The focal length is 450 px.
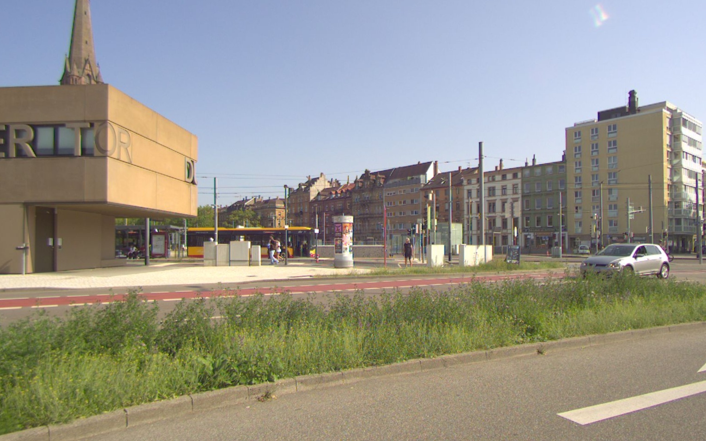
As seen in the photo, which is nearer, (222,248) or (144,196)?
(144,196)

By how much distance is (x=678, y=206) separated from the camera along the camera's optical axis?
7780 centimetres

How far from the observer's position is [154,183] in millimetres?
22369

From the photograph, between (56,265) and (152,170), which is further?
(152,170)

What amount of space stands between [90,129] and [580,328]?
61.7ft

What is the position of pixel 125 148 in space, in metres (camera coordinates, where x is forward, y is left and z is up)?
(19.76, 9.98, 3.02)

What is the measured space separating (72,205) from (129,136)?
440cm

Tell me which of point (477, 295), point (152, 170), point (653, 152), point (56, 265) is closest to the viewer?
point (477, 295)

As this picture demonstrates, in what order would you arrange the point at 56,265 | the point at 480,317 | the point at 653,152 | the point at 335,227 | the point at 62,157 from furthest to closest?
the point at 653,152 → the point at 335,227 → the point at 56,265 → the point at 62,157 → the point at 480,317

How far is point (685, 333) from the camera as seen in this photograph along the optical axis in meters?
7.33

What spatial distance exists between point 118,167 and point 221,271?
6.51 meters

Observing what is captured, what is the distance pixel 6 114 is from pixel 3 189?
3016 millimetres

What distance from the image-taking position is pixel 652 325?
7.39 metres

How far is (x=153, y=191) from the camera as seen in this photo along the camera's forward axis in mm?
22413

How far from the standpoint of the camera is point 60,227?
67.6 feet

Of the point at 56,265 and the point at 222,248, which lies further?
the point at 222,248

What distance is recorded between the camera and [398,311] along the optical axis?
6510mm

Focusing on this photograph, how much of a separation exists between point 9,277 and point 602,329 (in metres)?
18.3

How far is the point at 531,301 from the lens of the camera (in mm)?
7307

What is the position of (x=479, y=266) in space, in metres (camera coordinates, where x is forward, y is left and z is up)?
(21.70, -5.96, -2.12)

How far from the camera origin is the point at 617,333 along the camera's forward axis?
708 centimetres

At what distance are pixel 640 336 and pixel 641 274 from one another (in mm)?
3962

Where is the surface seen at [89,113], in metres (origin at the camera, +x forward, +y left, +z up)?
(18.35, 10.73, 4.20)
